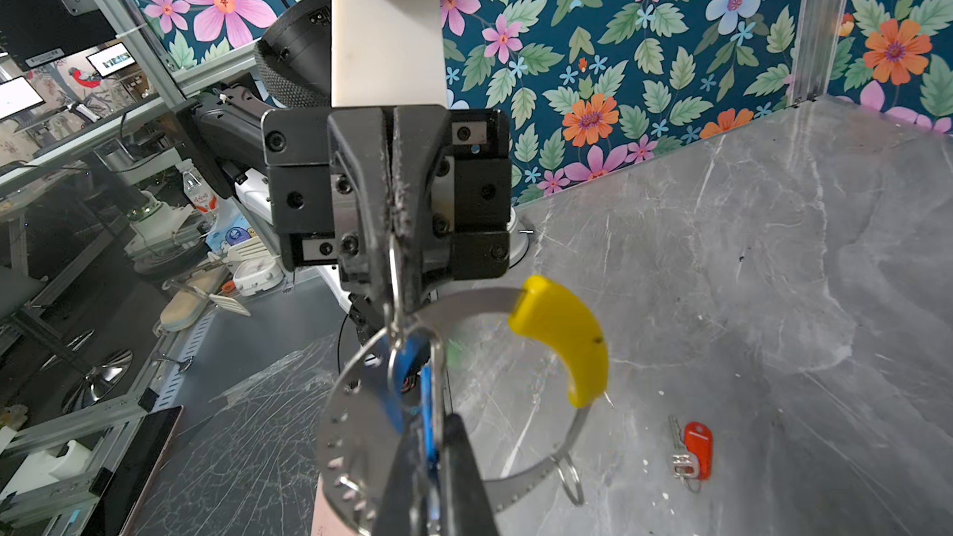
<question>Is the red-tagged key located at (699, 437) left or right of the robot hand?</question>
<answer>right</answer>
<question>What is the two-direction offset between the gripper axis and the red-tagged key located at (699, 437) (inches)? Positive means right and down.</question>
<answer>(9.8, 9.7)</answer>
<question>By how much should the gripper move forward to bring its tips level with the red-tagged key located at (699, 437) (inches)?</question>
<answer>6.6</answer>
